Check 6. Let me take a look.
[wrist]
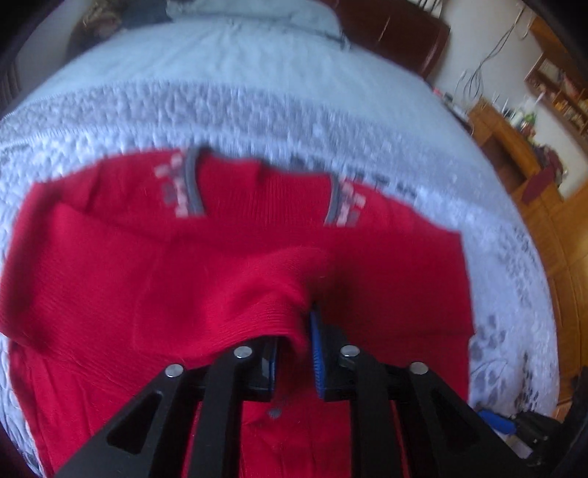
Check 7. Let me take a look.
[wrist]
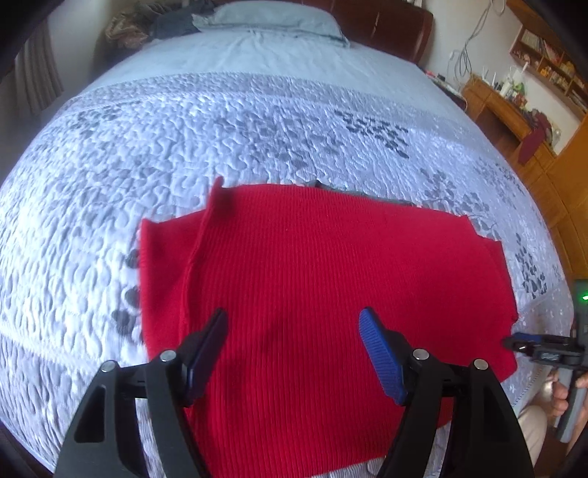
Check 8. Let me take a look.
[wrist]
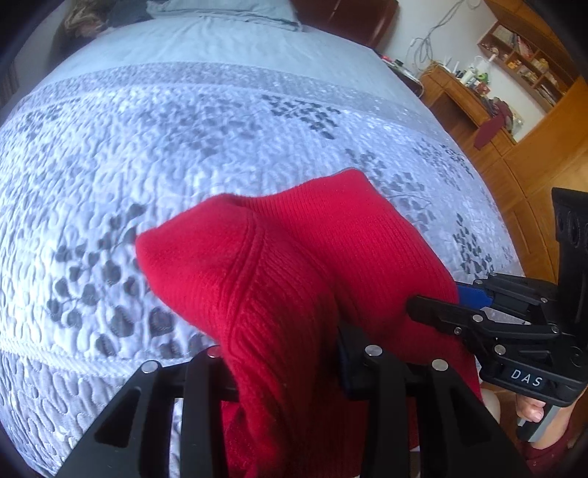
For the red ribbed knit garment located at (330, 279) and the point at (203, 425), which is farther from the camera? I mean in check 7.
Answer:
The red ribbed knit garment located at (330, 279).
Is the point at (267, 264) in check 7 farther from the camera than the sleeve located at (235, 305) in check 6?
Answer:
Yes.
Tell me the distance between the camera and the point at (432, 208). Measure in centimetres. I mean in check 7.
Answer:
31.2 centimetres.
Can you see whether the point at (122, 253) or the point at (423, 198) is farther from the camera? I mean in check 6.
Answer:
The point at (423, 198).
